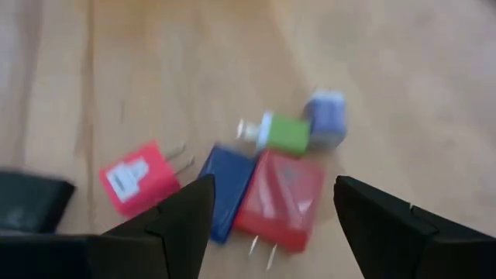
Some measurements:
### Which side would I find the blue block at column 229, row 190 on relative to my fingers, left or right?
left

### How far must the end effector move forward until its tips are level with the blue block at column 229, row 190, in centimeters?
4.5

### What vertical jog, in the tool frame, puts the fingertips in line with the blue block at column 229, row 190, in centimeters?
down: 3.1

